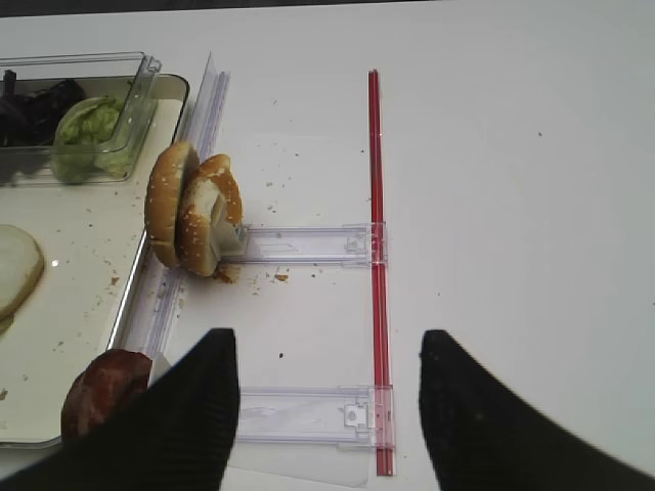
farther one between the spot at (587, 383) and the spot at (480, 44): the spot at (480, 44)
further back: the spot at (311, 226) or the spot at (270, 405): the spot at (311, 226)
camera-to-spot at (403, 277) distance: 0.38 m
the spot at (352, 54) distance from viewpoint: 0.55 m
